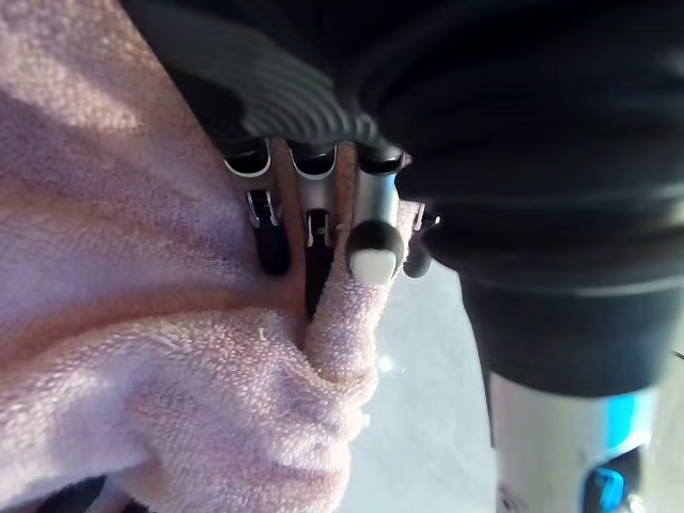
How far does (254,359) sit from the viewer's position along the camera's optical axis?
0.080 meters

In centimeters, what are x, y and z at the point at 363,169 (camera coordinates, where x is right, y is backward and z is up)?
(0.4, -9.0, 2.8)

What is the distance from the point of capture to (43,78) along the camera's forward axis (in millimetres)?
84

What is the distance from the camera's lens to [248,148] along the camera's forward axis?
3.44 inches

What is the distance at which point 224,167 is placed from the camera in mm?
98

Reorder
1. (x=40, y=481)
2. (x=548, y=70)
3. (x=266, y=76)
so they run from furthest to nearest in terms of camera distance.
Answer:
(x=40, y=481) → (x=266, y=76) → (x=548, y=70)

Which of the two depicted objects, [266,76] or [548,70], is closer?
[548,70]

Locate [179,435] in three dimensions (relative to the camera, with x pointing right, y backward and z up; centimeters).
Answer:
(-4.2, -7.9, -4.1)

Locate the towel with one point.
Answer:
(138, 322)

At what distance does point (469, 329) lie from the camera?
8.90 inches

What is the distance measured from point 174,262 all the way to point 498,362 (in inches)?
3.50

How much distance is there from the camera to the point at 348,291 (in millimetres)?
89

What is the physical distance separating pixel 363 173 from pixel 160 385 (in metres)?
0.074

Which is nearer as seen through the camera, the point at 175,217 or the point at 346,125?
the point at 346,125

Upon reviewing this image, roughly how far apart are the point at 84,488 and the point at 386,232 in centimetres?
11.9

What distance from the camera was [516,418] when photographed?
65mm

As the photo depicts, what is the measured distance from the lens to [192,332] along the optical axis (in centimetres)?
7.7

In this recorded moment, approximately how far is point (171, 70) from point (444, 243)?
0.064 m
